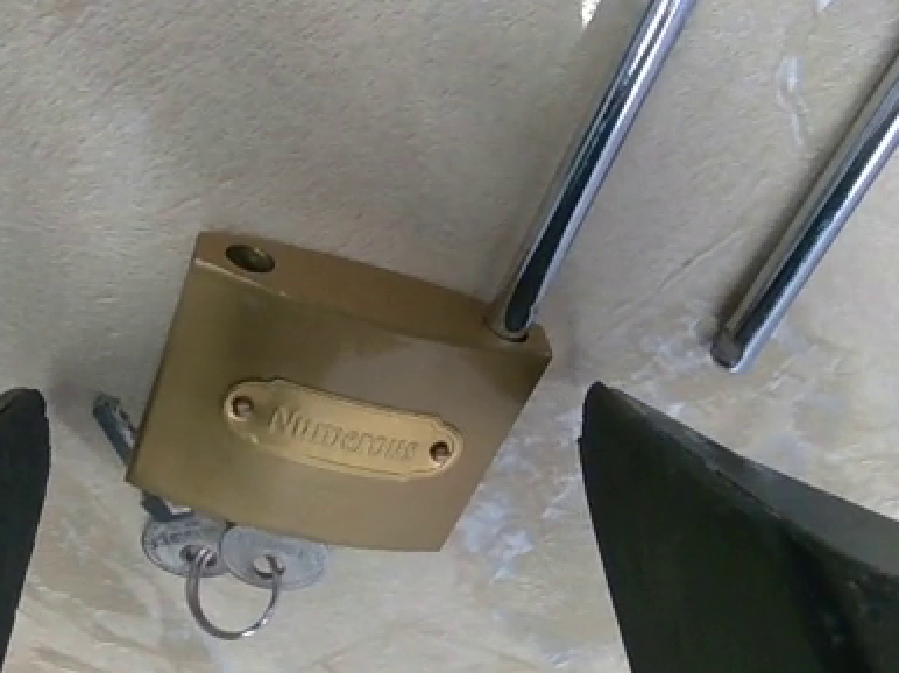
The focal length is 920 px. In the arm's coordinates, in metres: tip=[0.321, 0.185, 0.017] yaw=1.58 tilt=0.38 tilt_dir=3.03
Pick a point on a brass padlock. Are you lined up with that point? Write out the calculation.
Brass padlock: at (338, 420)
Going straight down, the gripper lands at: (312, 406)
Error right in the image ≈ 0.003 m
Error up in the image ≈ 0.003 m
Image right, in the arm's axes = (cos(yaw), sin(yaw)) = (cos(1.58), sin(1.58)) = (-0.009, 1.000)
Image up, in the arm's axes = (-sin(yaw), cos(yaw)) = (-1.000, -0.009)
Move = error right × image right + error up × image up = 0.003 × (-0.009, 1.000) + 0.003 × (-1.000, -0.009) = (-0.003, 0.003) m
Goal = tip + move = (0.321, 0.185) + (-0.003, 0.003) = (0.318, 0.188) m
Distance to move = √((-0.003)² + 0.003²) = 0.004 m
Lined up (within 0.02 m)? 0.004 < 0.02, so yes
